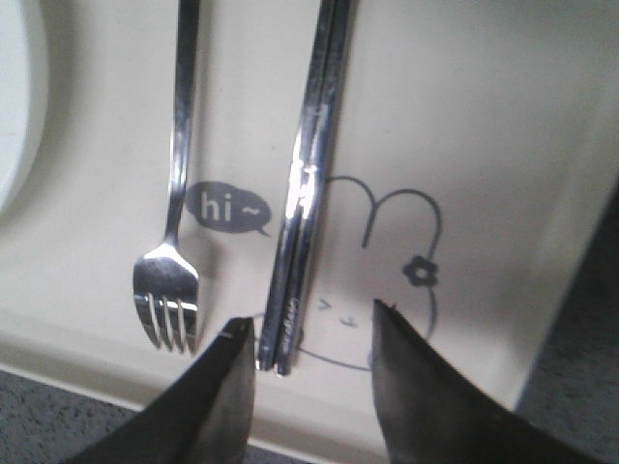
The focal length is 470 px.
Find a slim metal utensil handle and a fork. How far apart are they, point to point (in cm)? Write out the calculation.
Slim metal utensil handle: at (312, 145), depth ≈ 15.8 cm
Fork: at (164, 277), depth ≈ 16.7 cm
Offset across the image ≈ 6.8 cm
Depth offset = 16.7 - 15.8 = 0.9 cm
Distance = sqrt(offset across the image^2 + depth offset^2) = sqrt(6.8^2 + 0.9^2) = 6.9 cm
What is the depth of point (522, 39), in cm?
14.0
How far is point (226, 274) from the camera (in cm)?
17.7
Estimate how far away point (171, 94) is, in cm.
16.2
